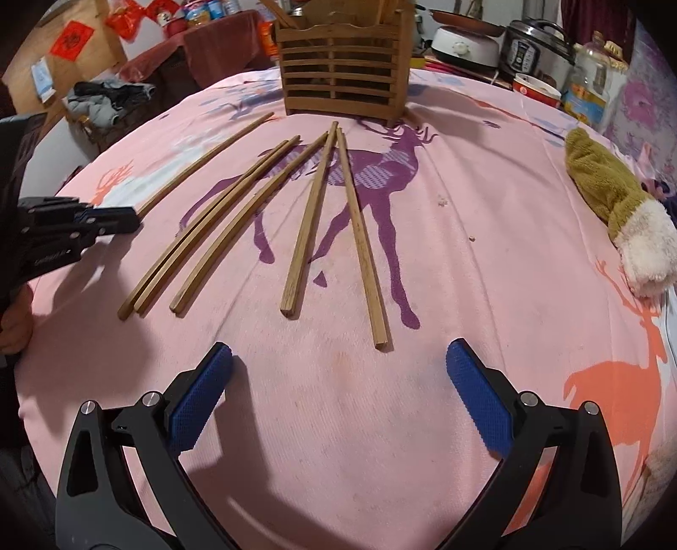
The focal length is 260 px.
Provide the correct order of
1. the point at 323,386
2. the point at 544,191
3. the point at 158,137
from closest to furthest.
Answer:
the point at 323,386, the point at 544,191, the point at 158,137

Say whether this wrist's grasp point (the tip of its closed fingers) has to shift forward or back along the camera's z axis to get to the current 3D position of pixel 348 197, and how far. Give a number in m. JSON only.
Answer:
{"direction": "forward", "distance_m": 0.042}

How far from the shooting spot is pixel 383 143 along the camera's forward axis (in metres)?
0.218

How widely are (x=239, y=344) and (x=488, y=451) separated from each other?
125 mm

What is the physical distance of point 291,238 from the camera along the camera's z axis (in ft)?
0.501

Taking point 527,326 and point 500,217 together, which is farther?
point 500,217

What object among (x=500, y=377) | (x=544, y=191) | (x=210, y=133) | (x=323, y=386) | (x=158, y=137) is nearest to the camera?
(x=500, y=377)

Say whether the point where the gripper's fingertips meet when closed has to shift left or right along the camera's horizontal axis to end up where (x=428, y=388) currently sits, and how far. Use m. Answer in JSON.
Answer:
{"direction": "right", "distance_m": 0.037}

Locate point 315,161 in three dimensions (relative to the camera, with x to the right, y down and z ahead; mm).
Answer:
(-20, -90, 202)

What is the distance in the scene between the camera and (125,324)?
12.0cm

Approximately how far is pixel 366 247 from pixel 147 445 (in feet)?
0.443

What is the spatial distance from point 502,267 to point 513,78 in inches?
22.61

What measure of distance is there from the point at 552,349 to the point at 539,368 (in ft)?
0.050

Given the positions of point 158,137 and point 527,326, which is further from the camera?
point 158,137

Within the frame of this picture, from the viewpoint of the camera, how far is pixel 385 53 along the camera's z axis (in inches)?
7.43

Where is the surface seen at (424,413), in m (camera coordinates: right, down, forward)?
(0.035, 0.060, 0.093)

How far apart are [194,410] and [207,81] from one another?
1.955 m

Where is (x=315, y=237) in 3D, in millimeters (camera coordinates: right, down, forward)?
(-14, -19, 152)

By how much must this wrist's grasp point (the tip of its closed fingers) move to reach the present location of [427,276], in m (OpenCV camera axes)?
(0.046, -0.033, 0.002)

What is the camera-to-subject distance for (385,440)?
0.087m

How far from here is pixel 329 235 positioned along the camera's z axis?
0.152 m

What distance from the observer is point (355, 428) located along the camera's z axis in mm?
91

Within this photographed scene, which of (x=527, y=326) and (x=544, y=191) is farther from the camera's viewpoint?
(x=544, y=191)

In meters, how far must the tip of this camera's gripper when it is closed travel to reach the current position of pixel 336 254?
0.048

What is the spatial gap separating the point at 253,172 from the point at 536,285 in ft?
0.728

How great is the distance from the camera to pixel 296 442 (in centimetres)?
8.8

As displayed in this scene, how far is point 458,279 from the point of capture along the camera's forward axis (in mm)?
128
